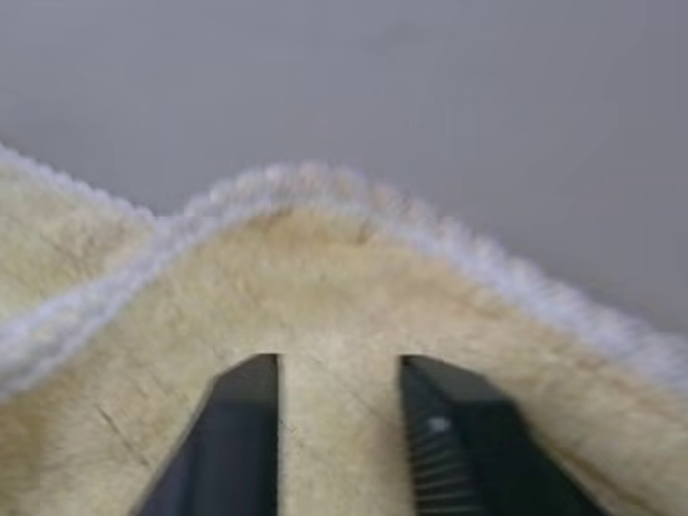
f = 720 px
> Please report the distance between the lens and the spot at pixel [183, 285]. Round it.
0.13 metres
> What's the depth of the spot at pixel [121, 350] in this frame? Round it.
0.12 metres
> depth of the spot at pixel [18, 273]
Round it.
0.16 metres
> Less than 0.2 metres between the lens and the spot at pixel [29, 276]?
yep
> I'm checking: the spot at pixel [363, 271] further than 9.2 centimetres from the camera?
yep
